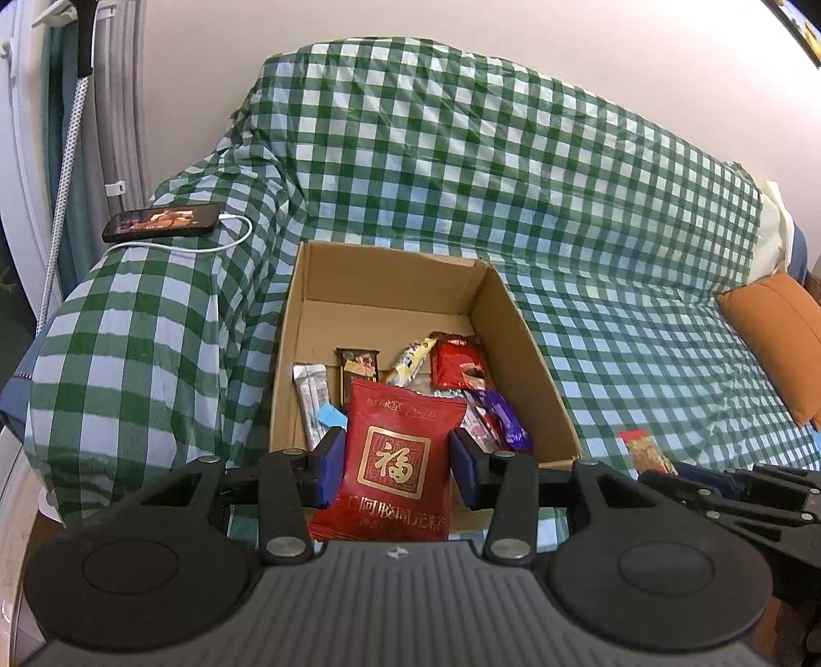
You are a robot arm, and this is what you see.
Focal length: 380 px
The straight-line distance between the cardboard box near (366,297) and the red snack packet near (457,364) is 17.4 cm.
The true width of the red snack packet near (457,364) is 7.4 cm.
